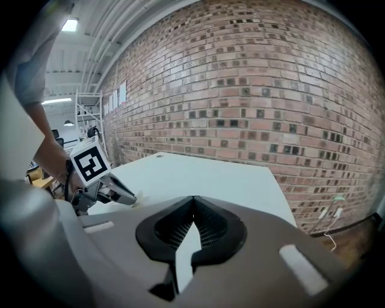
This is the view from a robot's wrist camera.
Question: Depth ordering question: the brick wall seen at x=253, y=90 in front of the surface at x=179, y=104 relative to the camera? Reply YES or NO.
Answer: YES

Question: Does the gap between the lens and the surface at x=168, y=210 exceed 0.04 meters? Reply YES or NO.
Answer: YES

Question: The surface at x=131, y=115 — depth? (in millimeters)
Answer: 890 millimeters

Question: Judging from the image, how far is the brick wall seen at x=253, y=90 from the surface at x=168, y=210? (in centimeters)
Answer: 59.9 centimeters

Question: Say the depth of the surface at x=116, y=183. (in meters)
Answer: 0.201 meters

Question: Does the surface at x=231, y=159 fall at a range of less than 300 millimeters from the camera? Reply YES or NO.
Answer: NO

